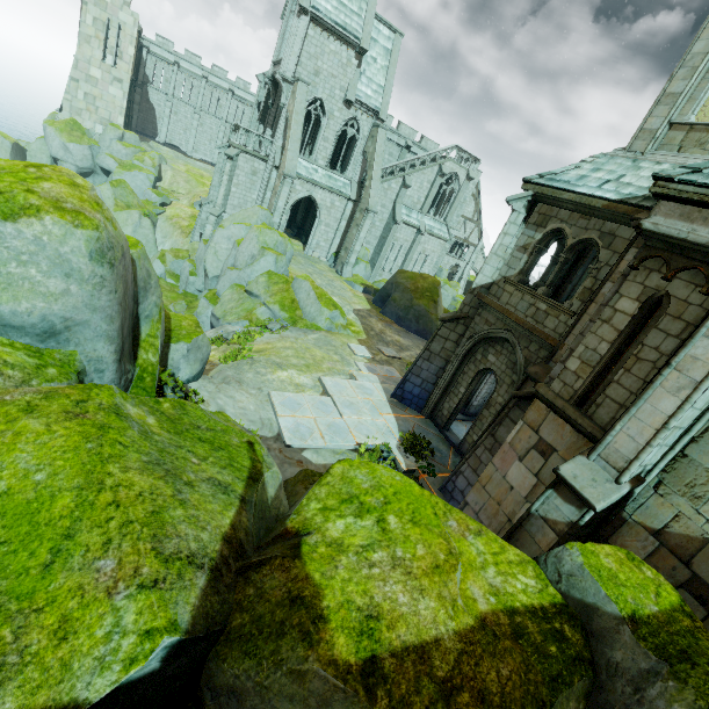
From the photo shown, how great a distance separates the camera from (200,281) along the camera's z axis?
27308 millimetres

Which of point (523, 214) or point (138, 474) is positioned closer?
point (138, 474)

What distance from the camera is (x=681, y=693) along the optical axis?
2498mm

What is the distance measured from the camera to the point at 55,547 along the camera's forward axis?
2.08 meters

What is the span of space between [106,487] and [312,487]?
1762mm

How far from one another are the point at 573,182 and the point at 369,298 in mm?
18587

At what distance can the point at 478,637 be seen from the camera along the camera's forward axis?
2663 millimetres

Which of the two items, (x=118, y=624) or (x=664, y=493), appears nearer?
(x=118, y=624)

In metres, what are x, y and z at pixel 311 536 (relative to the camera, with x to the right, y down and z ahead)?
(-0.35, 1.47, 3.02)

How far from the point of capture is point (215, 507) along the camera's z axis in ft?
9.60

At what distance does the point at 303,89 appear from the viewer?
25662 millimetres

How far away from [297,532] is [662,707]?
274cm

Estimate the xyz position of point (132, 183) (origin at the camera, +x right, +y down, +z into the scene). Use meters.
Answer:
(-24.12, -18.60, 40.03)

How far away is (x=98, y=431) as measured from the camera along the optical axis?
8.64 ft

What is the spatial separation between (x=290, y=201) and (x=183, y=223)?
10320 mm

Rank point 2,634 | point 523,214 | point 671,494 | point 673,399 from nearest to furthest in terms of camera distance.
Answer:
point 2,634 < point 673,399 < point 671,494 < point 523,214

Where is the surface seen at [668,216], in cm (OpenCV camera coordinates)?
(534, -235, 628)

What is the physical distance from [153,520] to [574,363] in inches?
302

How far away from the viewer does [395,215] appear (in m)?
34.6

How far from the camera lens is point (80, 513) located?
7.33 ft

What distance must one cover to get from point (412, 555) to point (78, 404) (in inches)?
110

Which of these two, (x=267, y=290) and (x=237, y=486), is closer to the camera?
(x=237, y=486)

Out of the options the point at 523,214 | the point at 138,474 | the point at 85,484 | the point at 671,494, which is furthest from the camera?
the point at 523,214
